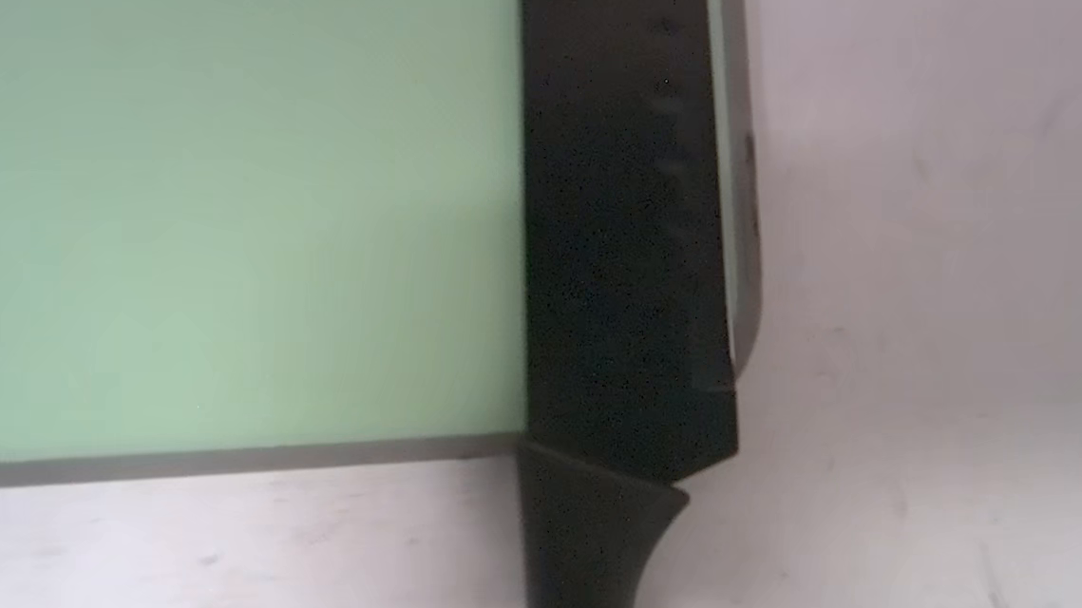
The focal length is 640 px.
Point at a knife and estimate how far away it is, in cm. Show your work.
Position in the image: (638, 177)
Opposite edges: (527, 364), (741, 364)
Size in the image = 741 - 527 = 214 px
Actual size ~ 4.6 cm
Depth = focal length * actual size / size in the image = 640 * 4.6 / 214 = 13.8 cm
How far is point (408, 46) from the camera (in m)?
0.14
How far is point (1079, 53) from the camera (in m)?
0.14
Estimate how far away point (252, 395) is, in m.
0.14
